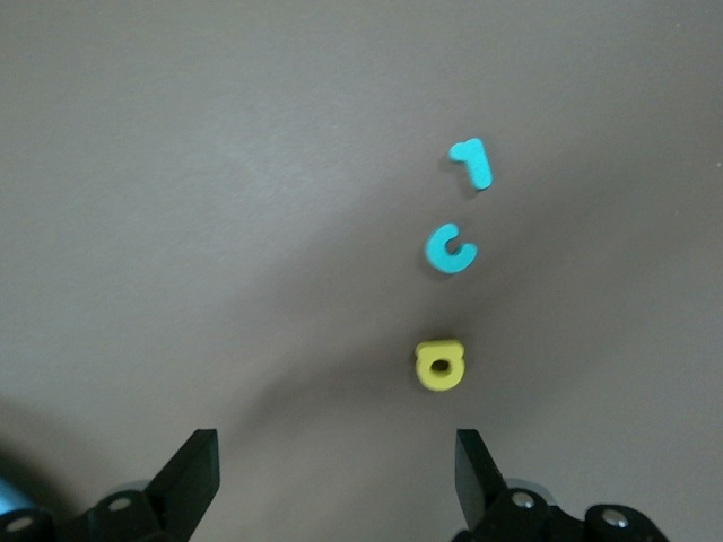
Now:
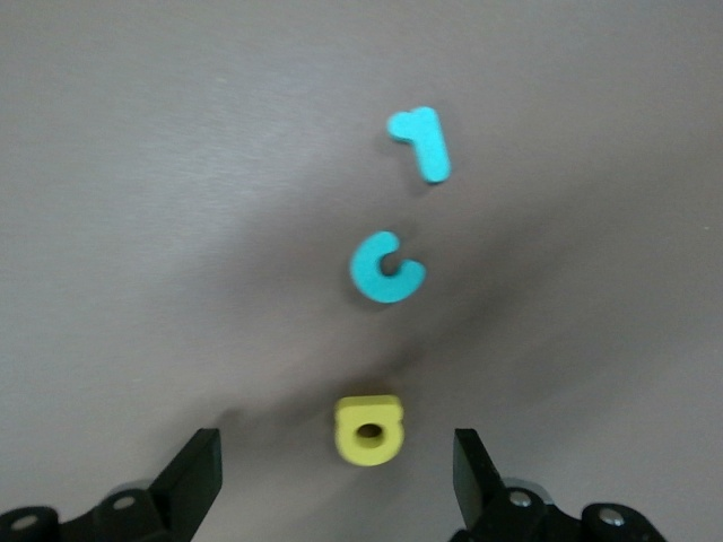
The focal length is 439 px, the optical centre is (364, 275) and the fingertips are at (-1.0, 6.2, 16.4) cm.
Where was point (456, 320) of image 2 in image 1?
[501, 284]
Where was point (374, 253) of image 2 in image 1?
[442, 238]
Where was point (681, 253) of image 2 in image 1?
[661, 232]
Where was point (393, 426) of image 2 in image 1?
[457, 361]
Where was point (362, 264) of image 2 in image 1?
[433, 246]
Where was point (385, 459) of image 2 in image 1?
[453, 384]
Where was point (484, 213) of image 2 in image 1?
[517, 209]
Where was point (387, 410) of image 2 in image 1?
[452, 349]
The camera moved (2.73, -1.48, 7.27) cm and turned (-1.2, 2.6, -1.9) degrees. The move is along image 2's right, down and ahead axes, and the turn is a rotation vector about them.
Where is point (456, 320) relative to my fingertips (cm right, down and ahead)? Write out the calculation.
Match in image 1: (501, 284)
Lens distortion: small
Without the rotation = (501, 284) rotated by (1.2, -2.6, 1.9) degrees = (479, 279)
Disparity in y = 279 - 320 = -41 px
Pixels from centre = 279 - 275 = 4 px
Depth = (focal length * move down - pixels from centre * move ahead) / disparity = (439 * (-1.48) - 4 * 7.27) / (-41) = (-649.72 - 29.08) / (-41) = -678.8 / (-41) = 16.6 cm
Right of the camera = (x - centre x) * depth / focal length = (456 - 364) * 16.6 / 439 = 3.5 cm
Down from the camera = (y - centre y) * depth / focal length = (320 - 275) * 16.6 / 439 = 1.7 cm
From the fingertips = (right, down, depth) - fingertips = (3.5, 1.7, 16.6) - (-1.0, 6.2, 16.4) = (4.5, -4.5, 0.2) cm
Would the fingertips close on that exact spot? no
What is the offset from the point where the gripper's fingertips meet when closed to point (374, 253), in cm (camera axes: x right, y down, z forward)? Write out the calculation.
Match in image 1: (442, 238)
Lens distortion: small
Without the rotation = (442, 238) rotated by (1.2, -2.6, 1.9) degrees = (423, 231)
Disparity in x = 423 - 374 = 49 px
Pixels from centre = 423 - 364 = 59 px
Depth = (focal length * move right - pixels from centre * move ahead) / disparity = (439 * 2.73 - 59 * 7.27) / 49 = (1198.47 - 428.93) / 49 = 769.54 / 49 = 15.7 cm
Right of the camera = (x - centre x) * depth / focal length = (374 - 364) * 15.7 / 439 = 0.4 cm
Down from the camera = (y - centre y) * depth / focal length = (253 - 275) * 15.7 / 439 = -0.8 cm
From the fingertips = (right, down, depth) - fingertips = (0.4, -0.8, 15.7) - (-1.0, 6.2, 16.4) = (1.4, -7.0, -0.7) cm
Would the fingertips close on that exact spot? no
